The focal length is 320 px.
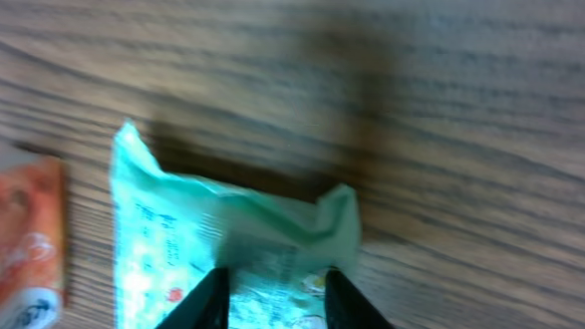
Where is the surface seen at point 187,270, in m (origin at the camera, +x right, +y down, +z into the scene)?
(-0.032, 0.033, 0.097)

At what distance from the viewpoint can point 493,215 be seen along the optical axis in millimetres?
99

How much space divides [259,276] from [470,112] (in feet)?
0.250

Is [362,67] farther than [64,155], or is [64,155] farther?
[64,155]

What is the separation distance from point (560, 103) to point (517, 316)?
0.069 metres

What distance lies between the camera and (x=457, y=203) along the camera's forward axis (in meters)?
0.099

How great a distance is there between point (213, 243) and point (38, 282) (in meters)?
0.082

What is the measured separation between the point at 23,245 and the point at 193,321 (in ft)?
0.288

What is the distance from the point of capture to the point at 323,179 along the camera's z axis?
10.4 centimetres

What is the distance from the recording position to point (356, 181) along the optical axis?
0.102 m

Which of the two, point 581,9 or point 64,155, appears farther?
point 64,155

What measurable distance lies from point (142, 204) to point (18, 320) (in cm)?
7.5

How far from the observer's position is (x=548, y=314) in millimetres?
105

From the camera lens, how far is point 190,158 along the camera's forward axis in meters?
0.109

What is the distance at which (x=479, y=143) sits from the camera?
9.4 cm

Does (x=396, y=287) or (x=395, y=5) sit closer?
(x=395, y=5)

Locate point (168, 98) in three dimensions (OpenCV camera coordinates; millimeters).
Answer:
(-41, -22, 104)

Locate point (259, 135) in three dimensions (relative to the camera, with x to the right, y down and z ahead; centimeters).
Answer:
(-1.1, -0.9, 10.3)

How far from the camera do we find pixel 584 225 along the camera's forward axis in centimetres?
9.5

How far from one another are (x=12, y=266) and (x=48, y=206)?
0.074ft

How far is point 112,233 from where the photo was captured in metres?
0.124
